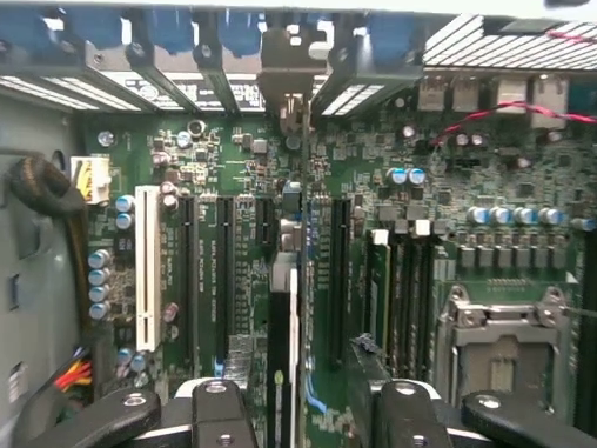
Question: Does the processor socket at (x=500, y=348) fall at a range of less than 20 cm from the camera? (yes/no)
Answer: No.

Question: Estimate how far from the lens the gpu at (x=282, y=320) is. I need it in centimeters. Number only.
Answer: 18.0

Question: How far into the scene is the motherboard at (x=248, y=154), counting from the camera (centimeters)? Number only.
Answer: 24.7

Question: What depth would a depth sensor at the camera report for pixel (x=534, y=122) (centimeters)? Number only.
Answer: 22.5

